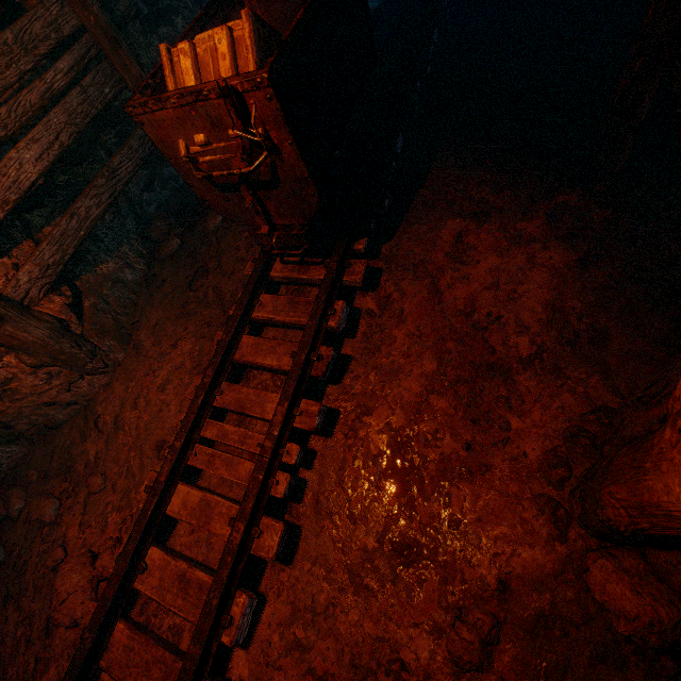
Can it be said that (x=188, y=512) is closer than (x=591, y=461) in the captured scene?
No

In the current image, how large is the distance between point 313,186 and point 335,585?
239 centimetres

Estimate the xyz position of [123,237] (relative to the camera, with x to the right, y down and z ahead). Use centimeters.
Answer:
(-258, -123, 406)

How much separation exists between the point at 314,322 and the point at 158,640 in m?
2.16

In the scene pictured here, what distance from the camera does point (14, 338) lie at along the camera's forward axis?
267cm

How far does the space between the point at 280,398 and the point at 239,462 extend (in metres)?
0.51

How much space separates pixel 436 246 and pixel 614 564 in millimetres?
2312

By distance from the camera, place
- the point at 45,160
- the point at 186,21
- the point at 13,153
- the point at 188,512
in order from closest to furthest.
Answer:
the point at 188,512 < the point at 13,153 < the point at 45,160 < the point at 186,21

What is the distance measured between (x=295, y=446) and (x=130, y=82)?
12.7ft

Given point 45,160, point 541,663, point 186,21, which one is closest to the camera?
point 541,663

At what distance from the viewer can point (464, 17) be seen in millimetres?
4535

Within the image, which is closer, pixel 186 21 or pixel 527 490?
pixel 527 490

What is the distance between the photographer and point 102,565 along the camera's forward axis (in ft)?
7.51

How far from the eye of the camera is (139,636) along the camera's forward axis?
201 cm

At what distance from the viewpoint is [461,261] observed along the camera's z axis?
274 cm

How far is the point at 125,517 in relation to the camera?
8.53 ft

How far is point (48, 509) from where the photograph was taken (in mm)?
2803

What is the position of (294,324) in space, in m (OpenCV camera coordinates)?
(-0.38, -0.13, 2.76)

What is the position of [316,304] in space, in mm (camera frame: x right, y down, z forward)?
(-183, -273, 2604)

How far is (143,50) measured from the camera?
412 cm

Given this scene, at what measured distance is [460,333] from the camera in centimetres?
252

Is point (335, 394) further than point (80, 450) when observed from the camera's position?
No

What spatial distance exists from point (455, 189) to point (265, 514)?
303 centimetres
